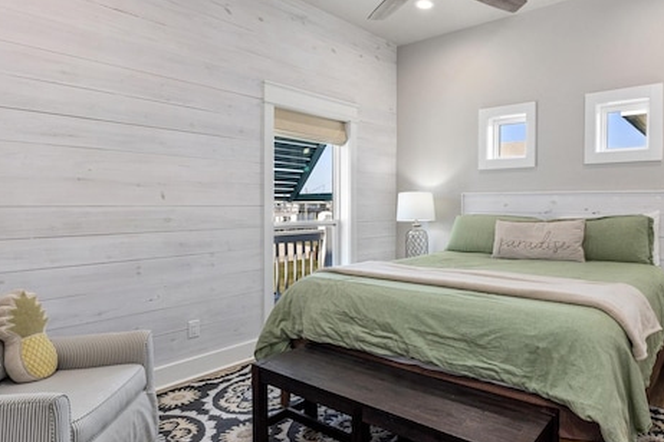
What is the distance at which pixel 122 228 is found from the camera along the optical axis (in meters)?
2.72

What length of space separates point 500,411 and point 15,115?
2.61 metres

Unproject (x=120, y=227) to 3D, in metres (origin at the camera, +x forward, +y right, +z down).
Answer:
(2.71, -1.24, 0.03)

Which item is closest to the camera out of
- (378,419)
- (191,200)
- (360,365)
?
(378,419)

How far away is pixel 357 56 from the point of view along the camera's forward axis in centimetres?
426

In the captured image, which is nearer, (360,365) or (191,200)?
(360,365)

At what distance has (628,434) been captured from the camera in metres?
1.63

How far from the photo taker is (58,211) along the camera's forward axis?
8.09ft

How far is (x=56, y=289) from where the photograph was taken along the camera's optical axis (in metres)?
2.48

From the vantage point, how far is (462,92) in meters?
4.28

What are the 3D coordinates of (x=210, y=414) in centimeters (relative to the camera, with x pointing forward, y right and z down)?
(255, -66, 106)

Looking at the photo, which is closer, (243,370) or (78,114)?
(78,114)

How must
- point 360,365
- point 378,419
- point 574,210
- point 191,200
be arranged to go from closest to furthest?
point 378,419 → point 360,365 → point 191,200 → point 574,210

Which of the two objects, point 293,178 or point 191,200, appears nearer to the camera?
point 191,200

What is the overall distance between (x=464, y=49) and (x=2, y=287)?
4.01m

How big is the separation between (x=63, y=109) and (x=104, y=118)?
0.21 metres

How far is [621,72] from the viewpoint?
3.39 meters

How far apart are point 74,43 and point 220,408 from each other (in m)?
2.18

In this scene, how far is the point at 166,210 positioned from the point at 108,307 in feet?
2.16

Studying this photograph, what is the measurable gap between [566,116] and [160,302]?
11.3 feet

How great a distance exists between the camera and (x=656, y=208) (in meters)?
3.26

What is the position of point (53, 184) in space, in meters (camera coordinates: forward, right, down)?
(2.45, -1.47, -0.20)

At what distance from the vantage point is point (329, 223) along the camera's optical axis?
427 cm
